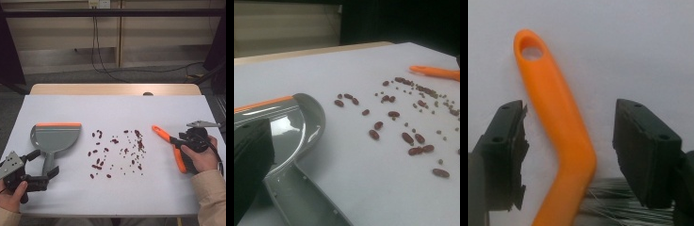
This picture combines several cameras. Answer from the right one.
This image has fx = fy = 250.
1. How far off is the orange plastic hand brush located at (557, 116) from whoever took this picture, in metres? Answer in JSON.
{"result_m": 0.145}
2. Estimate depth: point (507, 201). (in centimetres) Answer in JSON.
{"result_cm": 7.5}
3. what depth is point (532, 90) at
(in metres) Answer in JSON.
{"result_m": 0.156}
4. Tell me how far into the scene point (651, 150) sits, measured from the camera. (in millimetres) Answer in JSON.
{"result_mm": 73}
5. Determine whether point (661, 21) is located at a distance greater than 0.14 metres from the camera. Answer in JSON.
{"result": true}
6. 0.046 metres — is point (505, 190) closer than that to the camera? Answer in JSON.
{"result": false}
